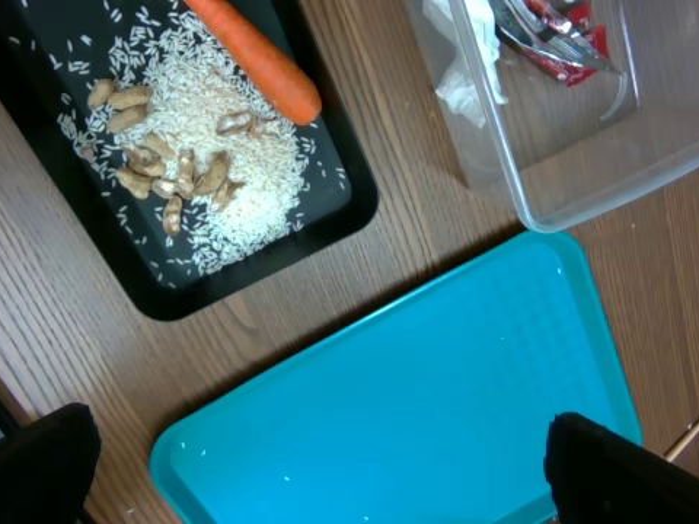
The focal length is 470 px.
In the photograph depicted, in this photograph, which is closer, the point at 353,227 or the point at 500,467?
the point at 353,227

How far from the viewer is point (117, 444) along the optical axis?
38.0 cm

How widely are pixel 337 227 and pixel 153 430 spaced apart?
8.97 inches

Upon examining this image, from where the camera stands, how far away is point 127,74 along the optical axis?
305 mm

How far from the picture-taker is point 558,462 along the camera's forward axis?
94mm

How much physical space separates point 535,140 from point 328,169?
6.77 inches

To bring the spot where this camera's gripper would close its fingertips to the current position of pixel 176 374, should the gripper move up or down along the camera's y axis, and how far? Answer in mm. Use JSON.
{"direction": "down", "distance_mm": 57}

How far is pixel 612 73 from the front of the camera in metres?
0.388

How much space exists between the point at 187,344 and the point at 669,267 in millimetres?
440

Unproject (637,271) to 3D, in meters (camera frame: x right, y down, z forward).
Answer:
(0.264, 0.009, 0.447)

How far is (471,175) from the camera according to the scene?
0.377 metres

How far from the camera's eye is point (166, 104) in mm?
314

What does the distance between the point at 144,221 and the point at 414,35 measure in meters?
0.237

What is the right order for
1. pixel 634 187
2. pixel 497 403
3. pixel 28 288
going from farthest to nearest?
pixel 497 403 → pixel 28 288 → pixel 634 187

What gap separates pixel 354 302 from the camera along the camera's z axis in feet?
1.287

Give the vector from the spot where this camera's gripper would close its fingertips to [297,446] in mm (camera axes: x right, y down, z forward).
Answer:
(-40, 130, 323)

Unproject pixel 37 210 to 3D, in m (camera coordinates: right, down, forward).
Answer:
(-0.219, -0.036, 0.318)

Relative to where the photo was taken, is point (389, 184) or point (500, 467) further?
point (500, 467)

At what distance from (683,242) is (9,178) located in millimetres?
560

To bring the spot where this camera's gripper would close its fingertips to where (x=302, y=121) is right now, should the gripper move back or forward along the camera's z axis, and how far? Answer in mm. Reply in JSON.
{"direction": "forward", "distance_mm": 227}

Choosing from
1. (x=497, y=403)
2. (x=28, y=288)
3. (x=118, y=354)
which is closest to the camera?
(x=28, y=288)

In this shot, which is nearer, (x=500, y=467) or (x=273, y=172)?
(x=273, y=172)

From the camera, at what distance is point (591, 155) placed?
1.249 ft

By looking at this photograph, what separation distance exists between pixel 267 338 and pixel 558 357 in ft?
0.895

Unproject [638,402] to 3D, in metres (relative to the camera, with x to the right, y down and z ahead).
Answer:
(0.295, 0.144, 0.495)

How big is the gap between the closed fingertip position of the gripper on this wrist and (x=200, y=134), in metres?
0.275

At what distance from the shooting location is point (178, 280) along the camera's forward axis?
1.159 ft
